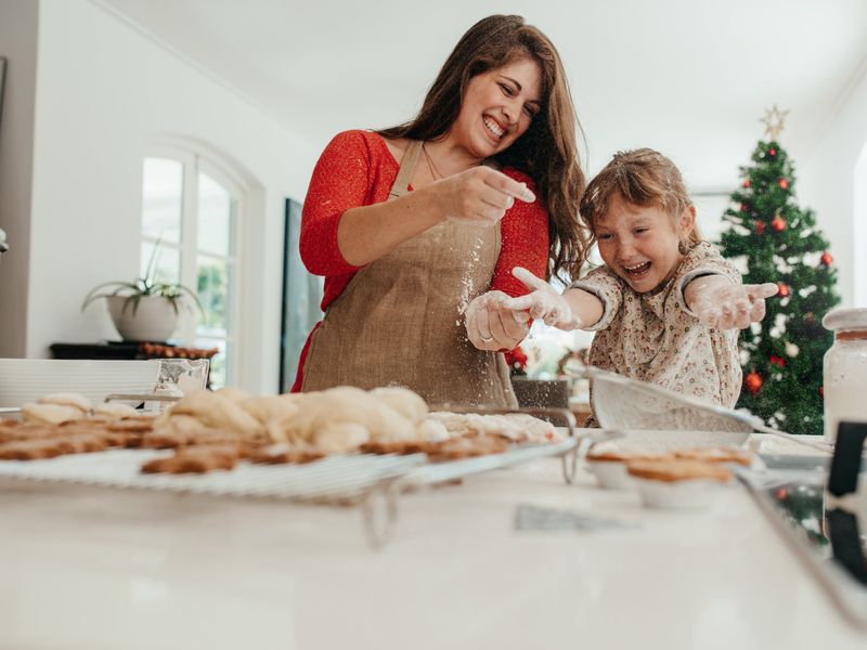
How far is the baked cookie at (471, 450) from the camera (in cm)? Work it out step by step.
Endpoints: (424, 453), (507, 440)
Physical size ≈ 5.6 cm
Apparent size = √((507 - 424)² + (453 - 440)²) = 84 px
Focal length ≈ 770 px
Distance from the camera = focal length × physical size / apparent size = 770 × 5.6 / 84 = 51.3 cm
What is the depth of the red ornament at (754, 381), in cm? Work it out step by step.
Endpoints: (753, 370), (753, 395)
Physical size ≈ 12.1 cm
Apparent size = 395 - 370 = 25 px
Distance from the camera = focal length × physical size / apparent size = 770 × 12.1 / 25 = 372.7 cm
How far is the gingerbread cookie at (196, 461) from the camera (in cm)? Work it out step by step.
Endpoints: (144, 463), (240, 460)
Physical size ≈ 5.5 cm
Apparent size = √((240 - 144)² + (463 - 460)²) = 96 px
Distance from the camera = focal length × physical size / apparent size = 770 × 5.5 / 96 = 44.1 cm
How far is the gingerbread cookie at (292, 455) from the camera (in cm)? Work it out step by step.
Endpoints: (248, 455), (325, 455)
Physical size ≈ 4.8 cm
Apparent size = 325 - 248 = 77 px
Distance from the camera = focal length × physical size / apparent size = 770 × 4.8 / 77 = 48.0 cm
